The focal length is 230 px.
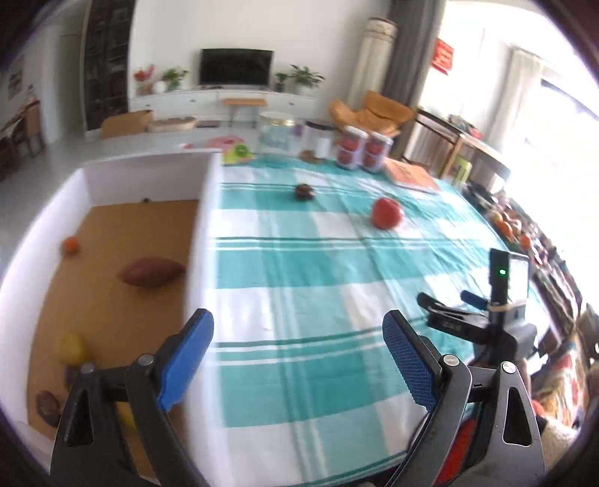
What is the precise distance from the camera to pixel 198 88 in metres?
2.124

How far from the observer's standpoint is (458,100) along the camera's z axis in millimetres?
1915

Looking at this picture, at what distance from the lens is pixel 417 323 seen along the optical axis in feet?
0.985

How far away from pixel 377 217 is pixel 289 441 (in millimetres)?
405

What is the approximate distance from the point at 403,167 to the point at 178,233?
702 mm

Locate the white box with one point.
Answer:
(194, 240)

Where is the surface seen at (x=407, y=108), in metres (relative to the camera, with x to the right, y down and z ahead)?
(1.167, -1.463, 1.892)

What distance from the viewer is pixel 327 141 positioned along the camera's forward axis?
1.911ft

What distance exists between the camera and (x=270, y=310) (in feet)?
0.929

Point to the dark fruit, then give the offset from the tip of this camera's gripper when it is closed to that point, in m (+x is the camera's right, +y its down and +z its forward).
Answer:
(304, 191), offset (0.017, -0.147, 0.323)

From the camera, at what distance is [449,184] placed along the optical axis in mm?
797

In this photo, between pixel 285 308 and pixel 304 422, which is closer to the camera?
pixel 304 422

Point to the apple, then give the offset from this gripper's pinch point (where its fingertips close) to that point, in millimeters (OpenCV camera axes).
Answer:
(386,212), offset (178, -103, 295)

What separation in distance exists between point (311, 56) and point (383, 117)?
47.71 inches

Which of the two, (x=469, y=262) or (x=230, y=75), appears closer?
(x=469, y=262)

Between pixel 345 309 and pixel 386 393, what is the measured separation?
0.129 metres

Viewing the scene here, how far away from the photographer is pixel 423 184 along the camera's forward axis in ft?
2.123

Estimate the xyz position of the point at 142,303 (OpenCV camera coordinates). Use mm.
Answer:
(-193, 70, 238)

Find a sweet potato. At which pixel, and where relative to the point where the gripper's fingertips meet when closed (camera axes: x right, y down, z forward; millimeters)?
(151, 272), offset (-184, -3, 122)

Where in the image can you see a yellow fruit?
[69, 347]

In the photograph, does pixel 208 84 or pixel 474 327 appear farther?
pixel 208 84

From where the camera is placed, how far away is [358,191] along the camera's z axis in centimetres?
55.3
